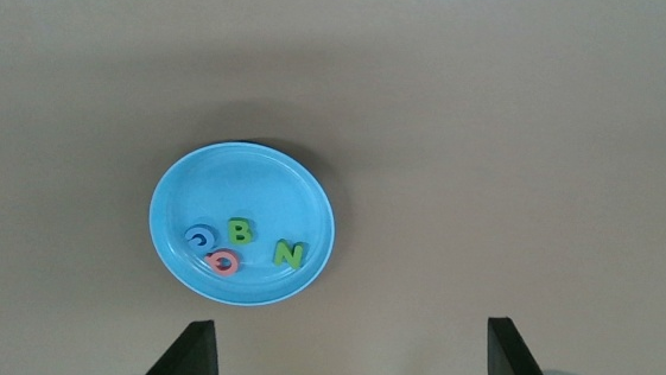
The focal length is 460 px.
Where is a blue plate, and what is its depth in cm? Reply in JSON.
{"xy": [241, 217], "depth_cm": 51.5}
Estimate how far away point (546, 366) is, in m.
0.61
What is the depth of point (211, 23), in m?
0.45
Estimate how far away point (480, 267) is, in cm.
55.5
